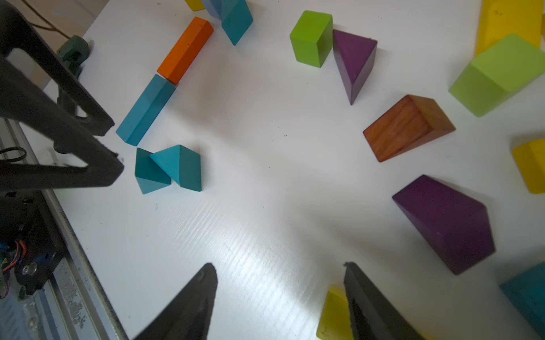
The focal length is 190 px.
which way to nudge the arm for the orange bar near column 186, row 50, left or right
Left
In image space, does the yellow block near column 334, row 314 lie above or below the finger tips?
Below
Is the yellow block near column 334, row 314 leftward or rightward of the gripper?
Right
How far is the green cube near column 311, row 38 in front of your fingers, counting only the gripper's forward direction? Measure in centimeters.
~14.3 cm
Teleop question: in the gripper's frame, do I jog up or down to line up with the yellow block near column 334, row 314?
Down
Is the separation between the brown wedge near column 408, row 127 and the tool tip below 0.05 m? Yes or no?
No
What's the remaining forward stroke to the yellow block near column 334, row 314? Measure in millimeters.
~11 mm
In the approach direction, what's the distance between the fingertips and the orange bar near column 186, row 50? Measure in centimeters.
~22.7 cm
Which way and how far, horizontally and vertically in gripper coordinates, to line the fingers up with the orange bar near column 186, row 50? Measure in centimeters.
Left 12.3 cm and up 10.4 cm
